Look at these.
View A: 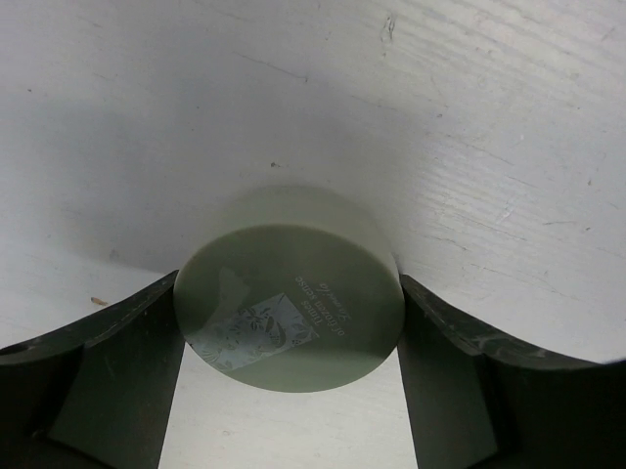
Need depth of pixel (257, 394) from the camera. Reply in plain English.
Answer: From the lens, pixel (257, 394) is about 194 millimeters away.
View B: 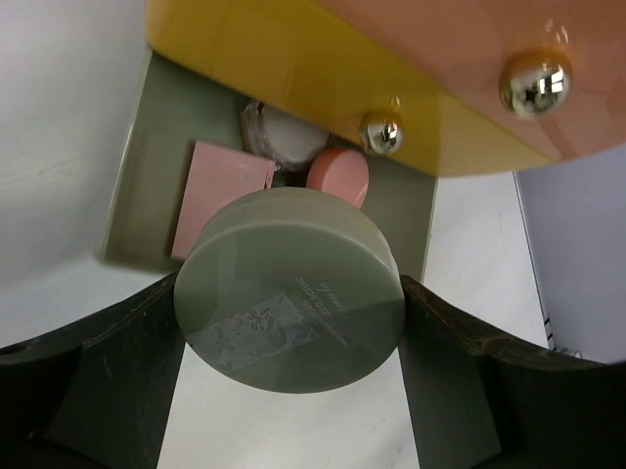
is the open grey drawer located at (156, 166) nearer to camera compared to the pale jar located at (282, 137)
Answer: yep
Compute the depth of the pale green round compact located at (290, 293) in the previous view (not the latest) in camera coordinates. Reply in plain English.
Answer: The range from the camera to the pale green round compact located at (290, 293) in the previous view (not the latest) is 116 millimeters.
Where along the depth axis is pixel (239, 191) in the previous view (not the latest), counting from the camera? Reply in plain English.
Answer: Looking through the camera, pixel (239, 191) in the previous view (not the latest) is about 134 millimeters away.
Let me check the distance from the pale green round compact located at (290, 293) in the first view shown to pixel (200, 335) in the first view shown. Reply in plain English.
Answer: The distance of the pale green round compact located at (290, 293) in the first view shown from pixel (200, 335) in the first view shown is about 36 millimeters.
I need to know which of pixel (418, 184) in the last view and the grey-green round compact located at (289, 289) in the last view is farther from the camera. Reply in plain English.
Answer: Checking pixel (418, 184) in the last view against the grey-green round compact located at (289, 289) in the last view, the farther from the camera turns out to be pixel (418, 184) in the last view.
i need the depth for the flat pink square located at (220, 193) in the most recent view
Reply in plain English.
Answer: The camera is separated from the flat pink square located at (220, 193) in the most recent view by 240 millimeters.
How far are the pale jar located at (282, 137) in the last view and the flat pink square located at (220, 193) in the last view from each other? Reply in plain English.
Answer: Between the pale jar located at (282, 137) in the last view and the flat pink square located at (220, 193) in the last view, the distance is 60 millimeters.
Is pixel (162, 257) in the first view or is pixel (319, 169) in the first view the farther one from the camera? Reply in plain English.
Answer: Of pixel (162, 257) in the first view and pixel (319, 169) in the first view, the one farther from the camera is pixel (162, 257) in the first view.
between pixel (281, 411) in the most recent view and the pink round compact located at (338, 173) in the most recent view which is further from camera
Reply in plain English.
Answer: Measured from the camera, the farther of pixel (281, 411) in the most recent view and the pink round compact located at (338, 173) in the most recent view is pixel (281, 411) in the most recent view.
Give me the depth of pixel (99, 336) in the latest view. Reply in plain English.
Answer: The distance from the camera to pixel (99, 336) in the latest view is 84 millimeters.
